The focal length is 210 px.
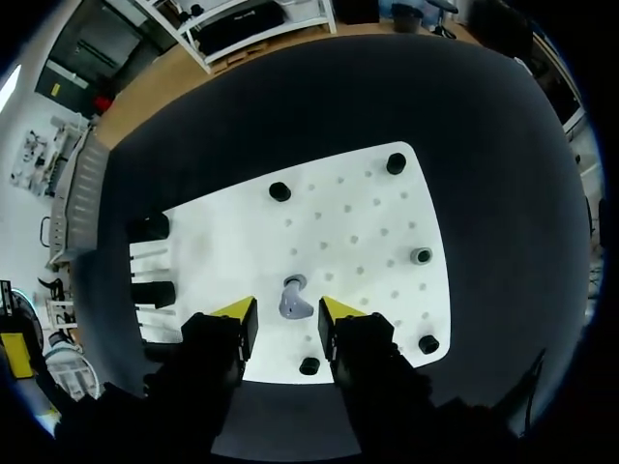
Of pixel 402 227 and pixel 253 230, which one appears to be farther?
pixel 253 230

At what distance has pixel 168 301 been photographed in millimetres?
146

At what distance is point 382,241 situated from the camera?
121mm

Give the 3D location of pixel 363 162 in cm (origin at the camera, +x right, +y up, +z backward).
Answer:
(4.6, 4.3, -13.2)

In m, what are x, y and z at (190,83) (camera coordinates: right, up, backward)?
(-1.018, 1.366, -1.415)

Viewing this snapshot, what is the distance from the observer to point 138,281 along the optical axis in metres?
0.174

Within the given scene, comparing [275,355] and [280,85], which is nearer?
[275,355]

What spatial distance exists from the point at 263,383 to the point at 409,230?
0.531ft

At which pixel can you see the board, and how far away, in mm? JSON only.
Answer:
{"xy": [348, 222], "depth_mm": 129}

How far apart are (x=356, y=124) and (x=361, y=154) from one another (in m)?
0.031

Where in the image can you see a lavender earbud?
(295, 301)

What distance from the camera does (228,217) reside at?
0.500ft

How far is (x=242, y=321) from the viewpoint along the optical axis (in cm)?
8.9

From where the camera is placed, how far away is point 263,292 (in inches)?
5.35

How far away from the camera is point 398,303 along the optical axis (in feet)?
0.367

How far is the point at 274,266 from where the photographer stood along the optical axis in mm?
137

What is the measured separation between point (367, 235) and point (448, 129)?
0.119 metres

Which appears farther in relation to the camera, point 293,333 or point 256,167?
point 256,167

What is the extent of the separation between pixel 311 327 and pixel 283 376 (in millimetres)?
49
